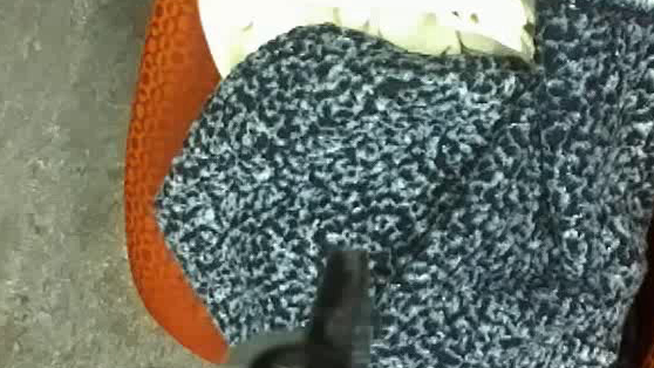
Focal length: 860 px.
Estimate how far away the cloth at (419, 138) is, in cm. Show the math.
True span ≈ 31.3 cm
Edges: (245, 60), (644, 239)
Span in pixels = √((644 - 245)² + (239 - 60)²) = 437 px
Distance = focal length × true span / span in pixels = 860 × 31.3 / 437 = 61.6 cm
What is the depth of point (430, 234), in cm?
56.3
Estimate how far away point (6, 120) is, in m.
1.237
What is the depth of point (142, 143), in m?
0.757
